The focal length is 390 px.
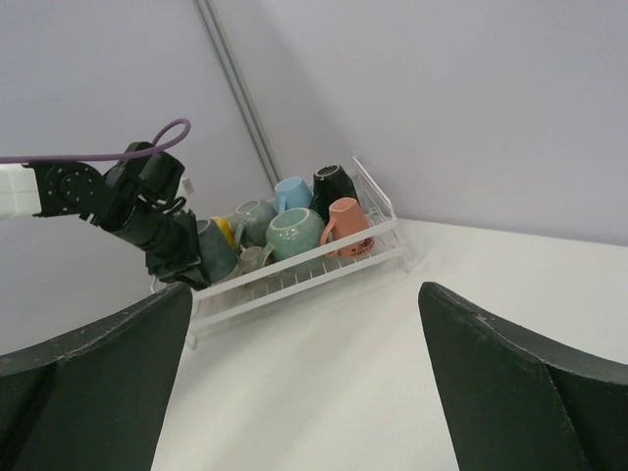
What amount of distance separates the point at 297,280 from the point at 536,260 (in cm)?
36.8

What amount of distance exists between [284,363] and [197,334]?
21.0cm

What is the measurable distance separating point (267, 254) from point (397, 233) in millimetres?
221

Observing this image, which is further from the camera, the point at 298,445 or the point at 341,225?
the point at 341,225

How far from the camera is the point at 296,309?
25.97 inches

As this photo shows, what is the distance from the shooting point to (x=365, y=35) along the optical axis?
0.633m

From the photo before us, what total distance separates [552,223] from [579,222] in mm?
36

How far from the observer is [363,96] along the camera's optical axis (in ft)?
2.306

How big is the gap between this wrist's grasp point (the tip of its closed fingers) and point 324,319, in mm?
478

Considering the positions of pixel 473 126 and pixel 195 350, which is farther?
pixel 195 350

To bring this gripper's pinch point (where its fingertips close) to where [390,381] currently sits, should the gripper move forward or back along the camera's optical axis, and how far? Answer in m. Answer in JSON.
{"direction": "forward", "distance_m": 0.328}

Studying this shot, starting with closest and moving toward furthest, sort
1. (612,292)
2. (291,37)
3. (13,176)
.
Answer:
(13,176) → (612,292) → (291,37)

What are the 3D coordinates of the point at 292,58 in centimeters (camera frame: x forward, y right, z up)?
(76.3, -4.2, 35.9)

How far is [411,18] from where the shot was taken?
568mm

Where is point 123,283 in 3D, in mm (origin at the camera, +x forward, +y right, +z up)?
(797, -398, -93)

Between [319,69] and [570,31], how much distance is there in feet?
1.361

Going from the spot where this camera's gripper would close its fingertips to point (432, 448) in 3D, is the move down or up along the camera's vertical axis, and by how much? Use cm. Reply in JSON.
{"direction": "down", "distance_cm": 19.6}

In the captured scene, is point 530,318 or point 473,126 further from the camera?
point 473,126

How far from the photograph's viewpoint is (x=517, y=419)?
0.081 metres

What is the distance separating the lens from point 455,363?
114mm

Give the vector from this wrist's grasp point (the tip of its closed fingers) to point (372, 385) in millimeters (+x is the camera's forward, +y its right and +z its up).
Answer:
(332, 77, -164)

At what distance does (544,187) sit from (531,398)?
596mm

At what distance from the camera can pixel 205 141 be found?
881 mm

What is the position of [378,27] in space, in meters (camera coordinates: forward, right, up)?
(0.610, 0.103, 0.337)

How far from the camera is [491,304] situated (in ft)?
1.735

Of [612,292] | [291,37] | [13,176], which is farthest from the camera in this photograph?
[291,37]

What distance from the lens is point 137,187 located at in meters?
0.461
